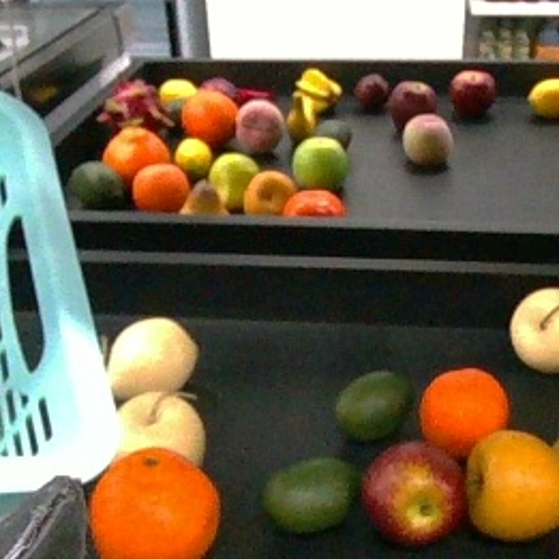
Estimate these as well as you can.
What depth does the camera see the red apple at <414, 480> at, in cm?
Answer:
I'd say 63.4 centimetres.
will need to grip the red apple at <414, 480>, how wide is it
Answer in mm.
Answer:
My estimate is 77 millimetres.
